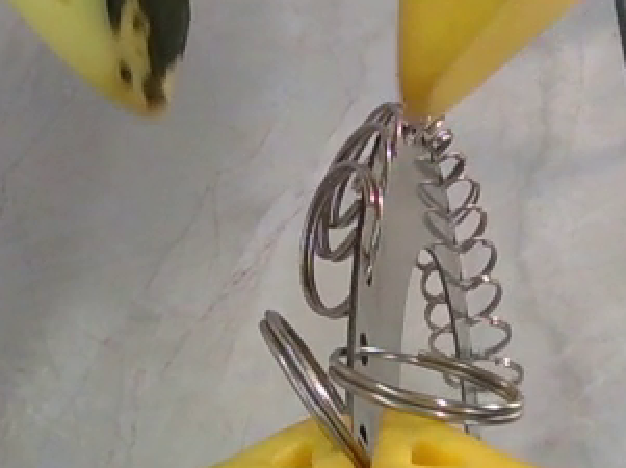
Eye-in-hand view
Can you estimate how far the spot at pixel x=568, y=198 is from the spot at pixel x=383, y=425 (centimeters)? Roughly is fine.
22 centimeters.
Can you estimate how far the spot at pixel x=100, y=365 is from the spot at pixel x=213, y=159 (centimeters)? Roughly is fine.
9 centimeters.
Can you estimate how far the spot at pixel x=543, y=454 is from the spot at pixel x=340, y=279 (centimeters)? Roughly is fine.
9 centimeters.
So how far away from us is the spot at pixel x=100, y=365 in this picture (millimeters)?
277 millimeters.
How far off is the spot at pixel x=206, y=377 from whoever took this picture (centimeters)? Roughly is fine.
27 centimeters.
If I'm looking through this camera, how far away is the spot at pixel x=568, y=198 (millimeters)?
292 millimeters.
